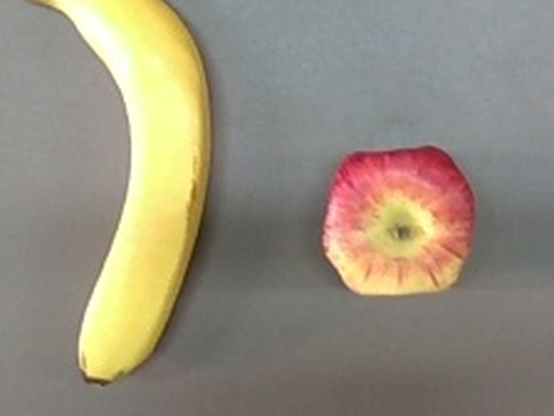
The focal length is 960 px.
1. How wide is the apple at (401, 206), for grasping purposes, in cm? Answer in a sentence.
For the apple at (401, 206), the width is 6.1 cm.
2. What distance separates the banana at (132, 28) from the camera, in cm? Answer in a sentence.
From where the picture was taken, the banana at (132, 28) is about 41.0 cm away.
